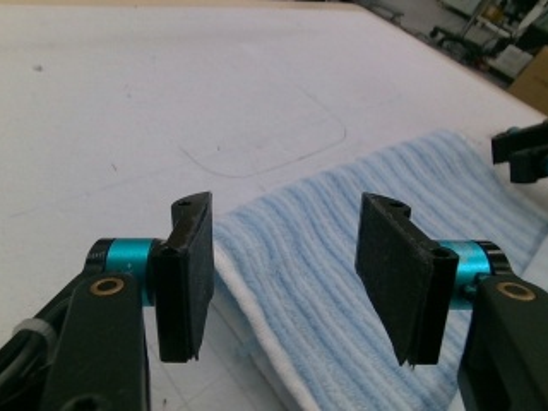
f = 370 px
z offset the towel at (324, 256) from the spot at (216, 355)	2 inches
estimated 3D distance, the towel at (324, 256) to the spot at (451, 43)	145 inches
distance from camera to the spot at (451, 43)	128 inches
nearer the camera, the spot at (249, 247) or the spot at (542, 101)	the spot at (249, 247)
